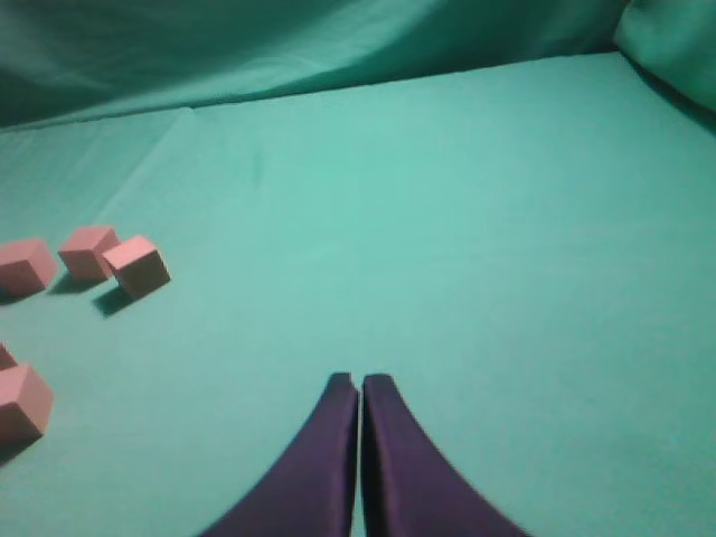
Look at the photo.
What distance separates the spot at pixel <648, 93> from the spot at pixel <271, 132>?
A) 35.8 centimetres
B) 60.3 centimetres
A
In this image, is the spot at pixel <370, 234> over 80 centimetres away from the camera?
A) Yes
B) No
B
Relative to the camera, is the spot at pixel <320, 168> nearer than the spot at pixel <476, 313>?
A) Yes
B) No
B
